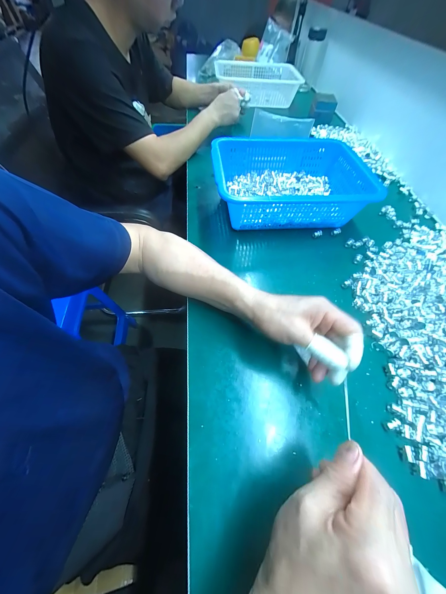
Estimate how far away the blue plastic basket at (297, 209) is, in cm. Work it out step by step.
Edge pixels: (216, 186), (384, 186)
Real size ≈ 35.7 cm
Size in pixels = 384 − 216 = 168 px
Focal length ≈ 220 px
Distance from the camera = focal length × real size ÷ size in pixels = 220 × 35.7 ÷ 168 = 46.8 cm
